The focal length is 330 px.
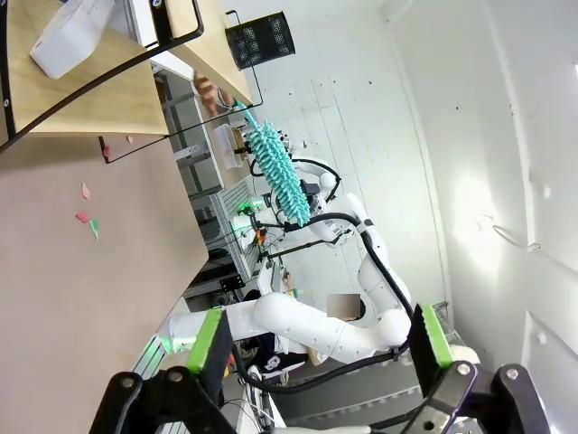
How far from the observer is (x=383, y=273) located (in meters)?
0.909

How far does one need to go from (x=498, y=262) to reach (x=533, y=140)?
1.215 meters

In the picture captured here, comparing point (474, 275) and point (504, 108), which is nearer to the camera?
point (504, 108)

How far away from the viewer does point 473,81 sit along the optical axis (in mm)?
1978

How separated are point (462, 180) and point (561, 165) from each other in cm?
133.8

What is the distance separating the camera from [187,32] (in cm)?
21.7

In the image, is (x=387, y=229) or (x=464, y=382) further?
(x=387, y=229)

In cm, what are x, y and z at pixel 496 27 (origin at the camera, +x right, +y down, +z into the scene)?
(126.0, -118.8, 145.5)

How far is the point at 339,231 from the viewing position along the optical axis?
1037 mm

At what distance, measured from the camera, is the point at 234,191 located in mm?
2305

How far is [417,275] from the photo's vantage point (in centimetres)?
377.6

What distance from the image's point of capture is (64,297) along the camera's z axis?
1.344 ft

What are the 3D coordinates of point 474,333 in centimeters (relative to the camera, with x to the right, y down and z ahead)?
(209.9, 125.3, 316.2)

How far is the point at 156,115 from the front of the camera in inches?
22.02

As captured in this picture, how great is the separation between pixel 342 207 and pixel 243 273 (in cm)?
122.9

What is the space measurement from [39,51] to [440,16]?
2.697m

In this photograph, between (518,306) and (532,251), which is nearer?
(532,251)
